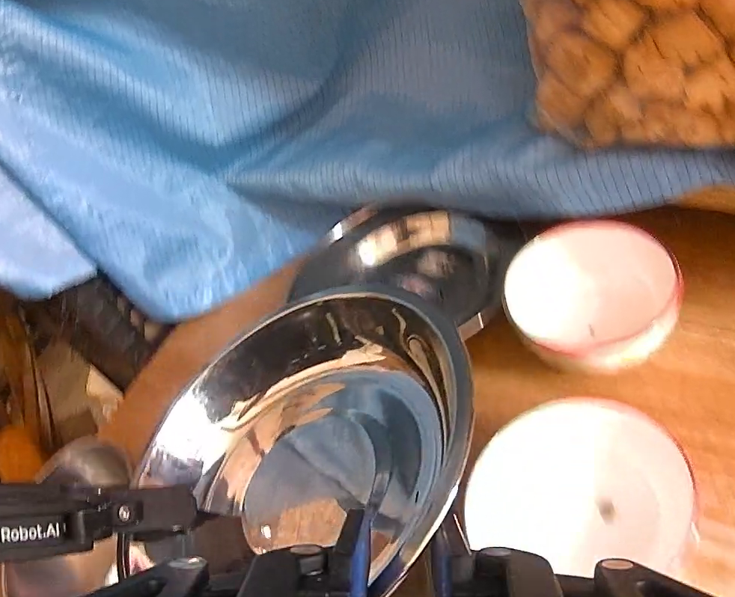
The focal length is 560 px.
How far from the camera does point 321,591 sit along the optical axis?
8.8 centimetres

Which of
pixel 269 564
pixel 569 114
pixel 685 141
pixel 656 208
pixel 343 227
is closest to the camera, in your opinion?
pixel 269 564

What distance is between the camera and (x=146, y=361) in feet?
1.492

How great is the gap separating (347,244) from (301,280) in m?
0.040

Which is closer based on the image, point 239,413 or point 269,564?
point 269,564

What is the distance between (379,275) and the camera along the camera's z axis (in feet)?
1.198

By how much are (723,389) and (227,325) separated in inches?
12.95

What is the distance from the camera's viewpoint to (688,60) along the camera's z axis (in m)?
0.179

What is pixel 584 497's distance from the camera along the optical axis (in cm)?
19.3

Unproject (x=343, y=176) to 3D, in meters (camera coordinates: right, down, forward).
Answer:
(-0.015, -0.078, 0.352)

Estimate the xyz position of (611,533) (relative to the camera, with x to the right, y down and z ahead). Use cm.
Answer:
(9.2, 8.5, 18.0)

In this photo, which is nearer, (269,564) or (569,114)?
(269,564)

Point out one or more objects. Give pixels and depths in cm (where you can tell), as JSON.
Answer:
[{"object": "shiny steel bowl", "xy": [316, 428]}, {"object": "larger white dish", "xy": [578, 480], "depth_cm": 19.5}, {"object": "flat steel plate", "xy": [429, 248], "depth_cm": 35.9}, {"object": "red-rimmed white bowl", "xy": [593, 293], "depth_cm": 26.3}]

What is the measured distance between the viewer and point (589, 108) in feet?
0.759

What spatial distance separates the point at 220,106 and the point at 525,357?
276 mm

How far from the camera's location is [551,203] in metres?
0.264

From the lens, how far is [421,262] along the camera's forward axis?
0.355m

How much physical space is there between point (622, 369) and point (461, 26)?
0.729 ft
